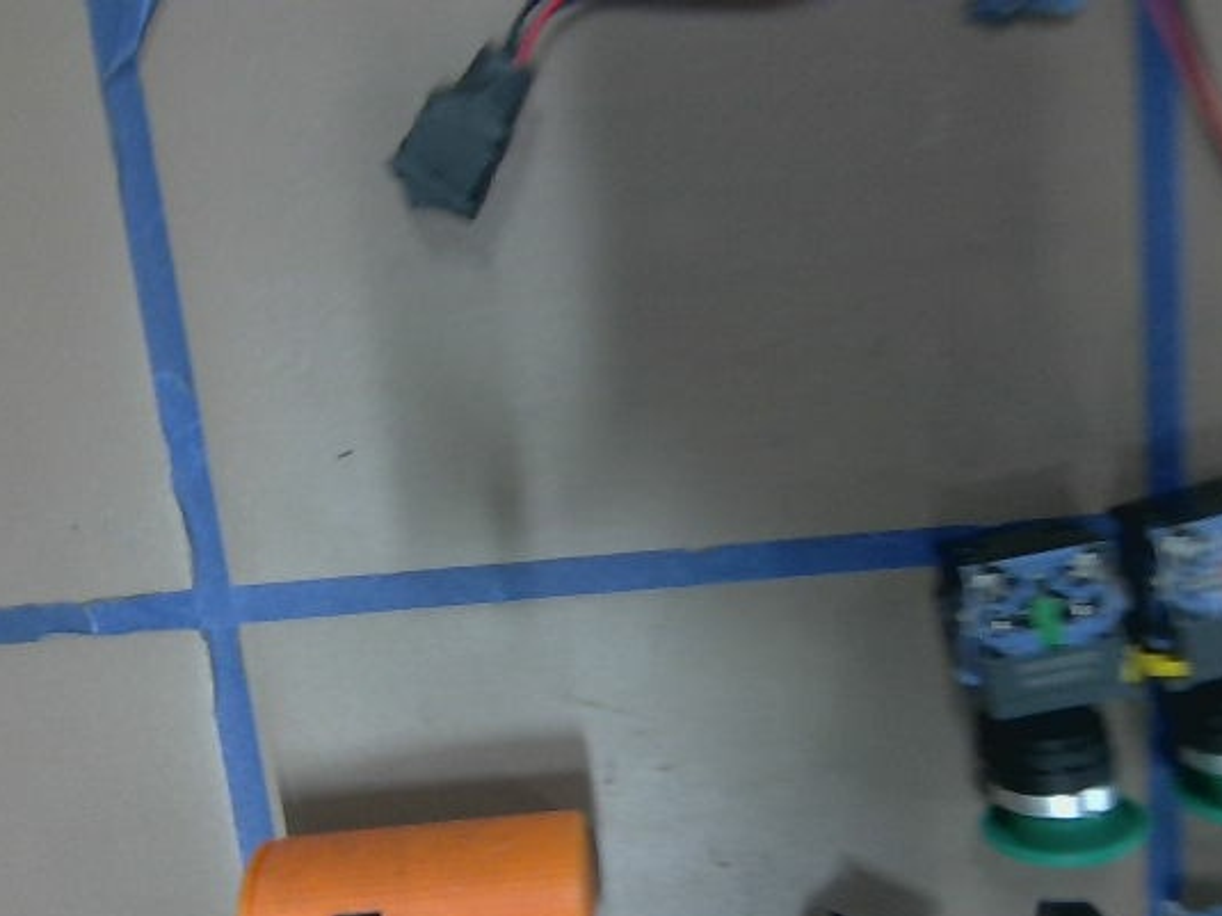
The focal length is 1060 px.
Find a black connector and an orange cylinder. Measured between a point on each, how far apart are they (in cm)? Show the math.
Black connector: pixel (446, 161), depth ≈ 23.5 cm
Orange cylinder: pixel (487, 901), depth ≈ 24.5 cm
Gap across the image ≈ 16.8 cm
Depth gap = 24.5 - 23.5 = 1.0 cm
Straight-line distance = √(gap across the image² + depth gap²) = √(16.8² + 1.0²) = 16.8 cm
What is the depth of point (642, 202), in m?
0.25
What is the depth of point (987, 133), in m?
0.25
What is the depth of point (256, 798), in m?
0.28
